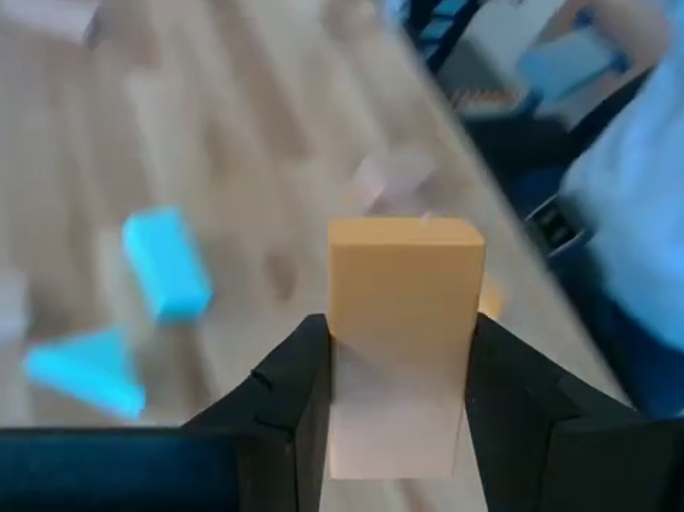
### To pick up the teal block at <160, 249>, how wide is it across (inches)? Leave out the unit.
1.4

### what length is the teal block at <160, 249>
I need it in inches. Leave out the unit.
2.7

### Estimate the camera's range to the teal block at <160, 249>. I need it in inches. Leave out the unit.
10.5

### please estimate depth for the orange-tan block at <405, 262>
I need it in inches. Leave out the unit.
3.5

